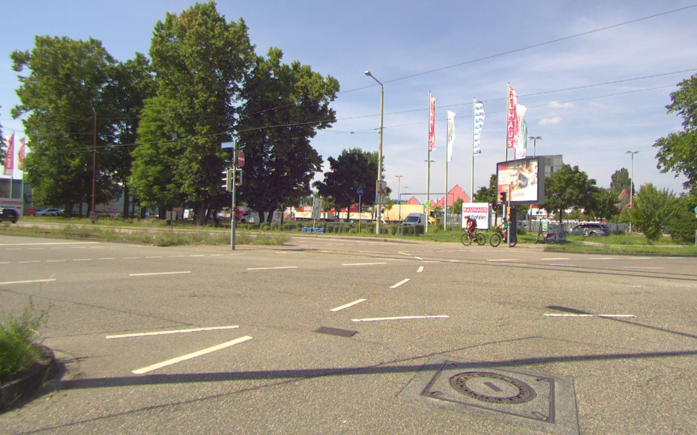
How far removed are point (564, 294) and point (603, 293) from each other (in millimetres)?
908

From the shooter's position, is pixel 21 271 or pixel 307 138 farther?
pixel 307 138

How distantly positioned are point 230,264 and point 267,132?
32631 millimetres

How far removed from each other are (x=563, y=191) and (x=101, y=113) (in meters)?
52.8

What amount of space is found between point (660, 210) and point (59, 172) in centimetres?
6338

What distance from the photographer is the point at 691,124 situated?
1224 inches

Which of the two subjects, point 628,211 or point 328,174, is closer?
point 628,211

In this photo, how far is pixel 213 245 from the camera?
688 inches

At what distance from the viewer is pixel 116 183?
57235mm

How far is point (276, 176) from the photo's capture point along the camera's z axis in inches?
1870

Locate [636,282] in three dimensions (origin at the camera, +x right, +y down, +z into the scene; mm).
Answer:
(6581, 1438, 10220)

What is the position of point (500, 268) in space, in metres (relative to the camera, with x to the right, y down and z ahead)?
(4.24, 1.36, 12.34)

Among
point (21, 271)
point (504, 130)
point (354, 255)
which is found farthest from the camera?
point (504, 130)

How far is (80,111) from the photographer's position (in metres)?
57.3

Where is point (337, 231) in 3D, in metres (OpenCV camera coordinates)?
(-0.79, 0.94, 30.58)

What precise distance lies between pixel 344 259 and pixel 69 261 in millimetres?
8005

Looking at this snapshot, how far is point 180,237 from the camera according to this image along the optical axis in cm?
1953

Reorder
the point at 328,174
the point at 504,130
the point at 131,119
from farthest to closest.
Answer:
the point at 131,119, the point at 328,174, the point at 504,130

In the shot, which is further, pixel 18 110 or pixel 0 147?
pixel 0 147

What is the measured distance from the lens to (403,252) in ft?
54.6

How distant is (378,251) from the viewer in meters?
16.9

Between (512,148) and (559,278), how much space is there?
32.7 m

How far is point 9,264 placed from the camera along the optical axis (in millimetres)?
11409
